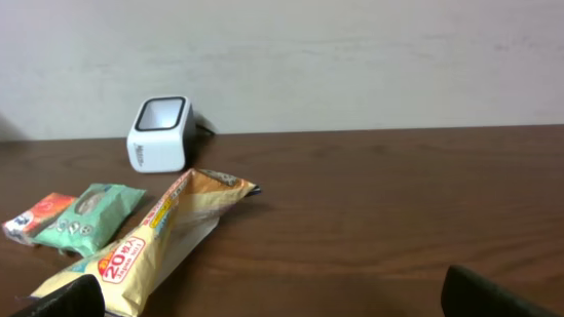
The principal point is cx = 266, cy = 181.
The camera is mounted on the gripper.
Report the vector from the camera to the teal packet as three numbers in millimetres, with axes x forward, y left, z up. -> 356, 199, -55
